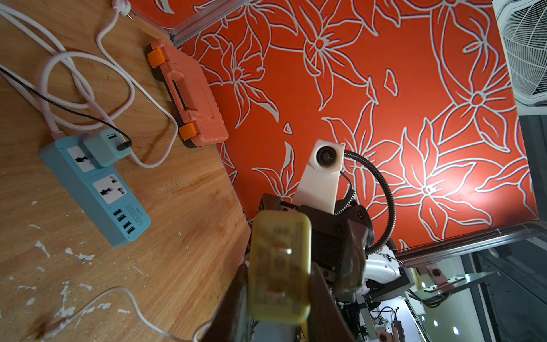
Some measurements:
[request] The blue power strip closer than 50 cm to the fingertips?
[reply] Yes
